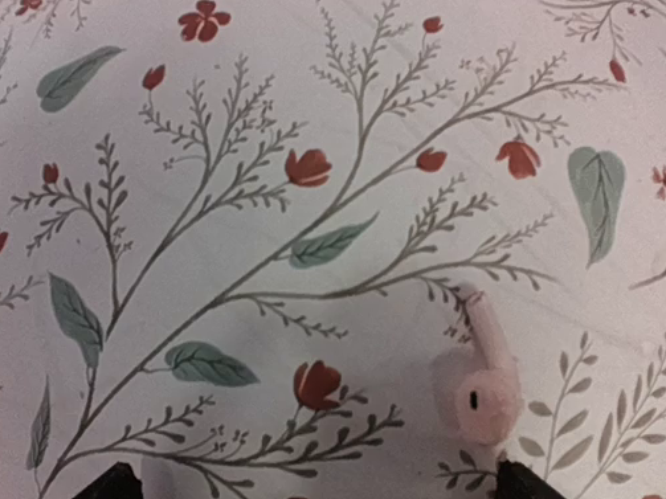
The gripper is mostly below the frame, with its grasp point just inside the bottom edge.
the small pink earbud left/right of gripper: Right
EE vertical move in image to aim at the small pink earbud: Up
